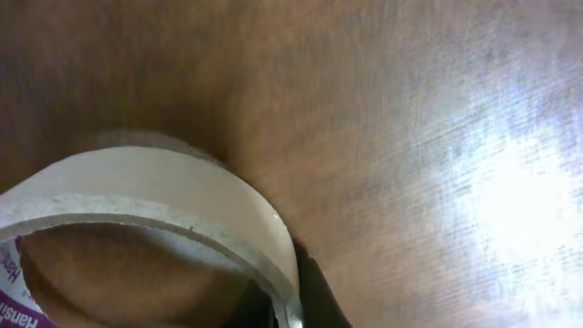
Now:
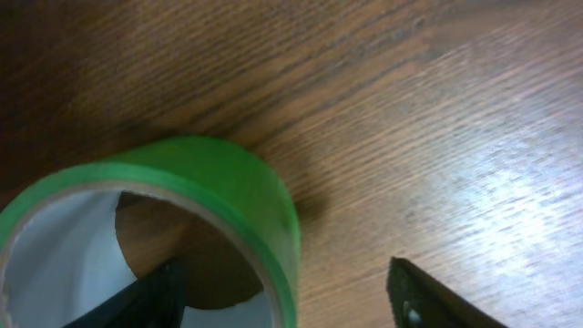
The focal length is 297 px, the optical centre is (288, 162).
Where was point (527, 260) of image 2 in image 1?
out of view
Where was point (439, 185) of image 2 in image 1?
out of view
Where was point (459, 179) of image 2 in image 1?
out of view
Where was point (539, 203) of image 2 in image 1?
out of view
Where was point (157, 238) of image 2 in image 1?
out of view
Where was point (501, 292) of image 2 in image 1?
out of view
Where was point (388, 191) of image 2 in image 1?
out of view
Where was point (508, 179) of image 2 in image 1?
out of view
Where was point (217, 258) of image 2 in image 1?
out of view
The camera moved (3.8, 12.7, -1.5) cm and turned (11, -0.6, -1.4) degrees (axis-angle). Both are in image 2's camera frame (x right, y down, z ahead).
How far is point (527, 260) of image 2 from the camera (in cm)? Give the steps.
Same point in image 1: out of view, so can't triangulate
Depth ~ 12.6 cm
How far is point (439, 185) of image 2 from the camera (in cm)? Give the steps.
Same point in image 1: out of view, so can't triangulate
Depth ~ 12.1 cm
